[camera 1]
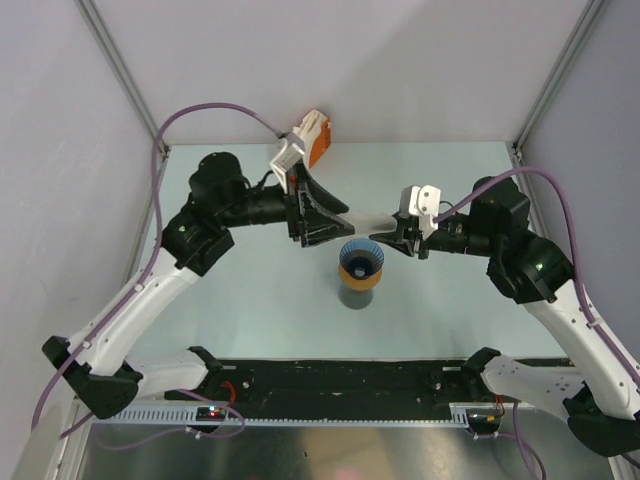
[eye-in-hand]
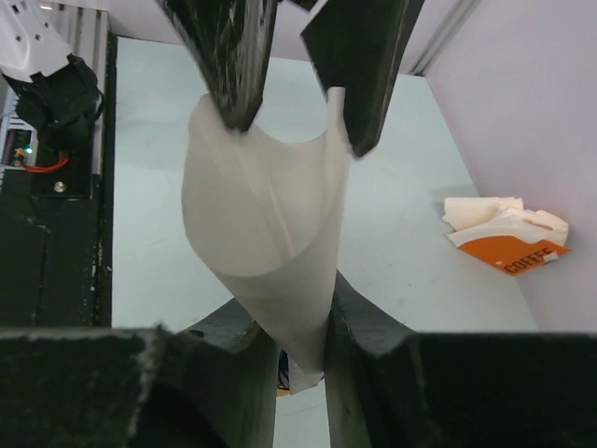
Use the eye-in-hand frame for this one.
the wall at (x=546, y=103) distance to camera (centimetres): 65.4
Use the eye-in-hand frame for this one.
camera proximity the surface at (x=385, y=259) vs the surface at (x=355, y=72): surface at (x=355, y=72)
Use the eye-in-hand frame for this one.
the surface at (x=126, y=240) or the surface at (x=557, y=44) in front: surface at (x=126, y=240)
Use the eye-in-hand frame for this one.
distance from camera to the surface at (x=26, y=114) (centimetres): 44.9
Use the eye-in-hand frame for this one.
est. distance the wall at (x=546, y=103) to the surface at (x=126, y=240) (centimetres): 74.4
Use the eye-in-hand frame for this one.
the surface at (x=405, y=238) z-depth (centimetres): 66.6
